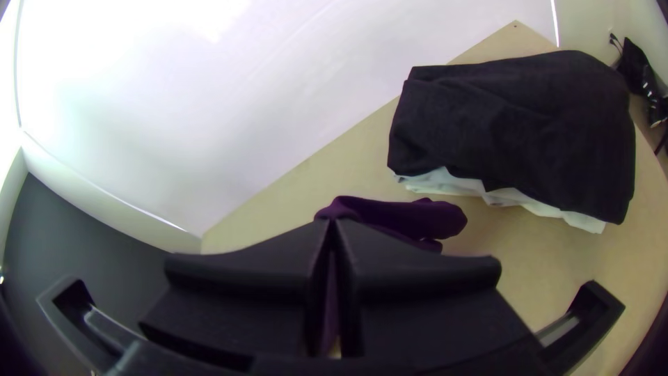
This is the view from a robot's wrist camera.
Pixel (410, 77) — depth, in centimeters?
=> 33.3 centimeters or so.
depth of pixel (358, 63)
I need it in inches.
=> Pixel (358, 63) sits about 21.5 inches away.
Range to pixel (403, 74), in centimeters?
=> 57.7 centimeters from the camera.
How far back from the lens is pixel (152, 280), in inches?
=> Its depth is about 45.7 inches.
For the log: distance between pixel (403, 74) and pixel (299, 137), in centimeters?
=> It's about 34.6 centimeters.
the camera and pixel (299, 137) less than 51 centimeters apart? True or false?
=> False.
